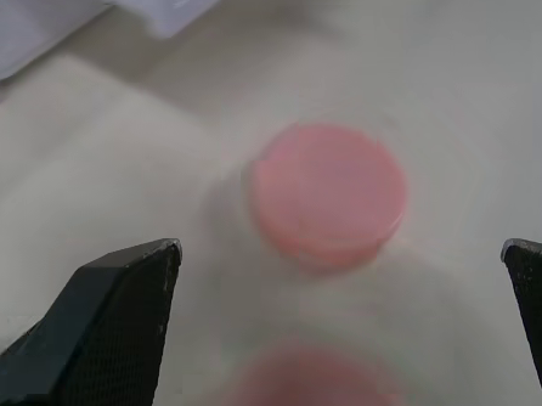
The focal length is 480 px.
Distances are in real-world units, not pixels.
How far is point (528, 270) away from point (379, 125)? 134 mm
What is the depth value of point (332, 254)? 165 mm
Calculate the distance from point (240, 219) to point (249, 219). 4 mm
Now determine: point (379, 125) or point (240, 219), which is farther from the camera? Point (379, 125)
